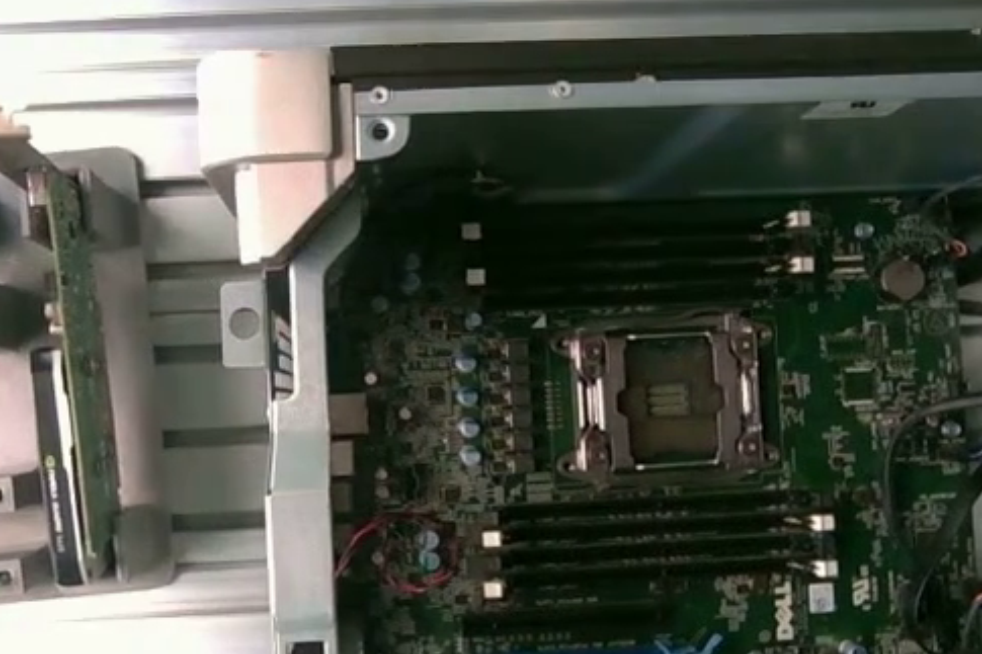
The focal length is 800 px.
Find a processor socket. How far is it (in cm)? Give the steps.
Location: (667, 389)
Endpoints: (576, 406), (758, 390)
Apparent span = sqrt((758 - 576)^2 + (406 - 390)^2) = 183 px
Physical span: about 8.4 cm
Depth = focal length * physical span / apparent span = 800 * 8.4 / 183 = 36.7 cm
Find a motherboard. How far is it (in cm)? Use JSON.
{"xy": [608, 486], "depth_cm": 36.1}
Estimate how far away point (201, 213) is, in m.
0.382
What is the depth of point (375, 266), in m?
0.364
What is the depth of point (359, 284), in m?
0.363
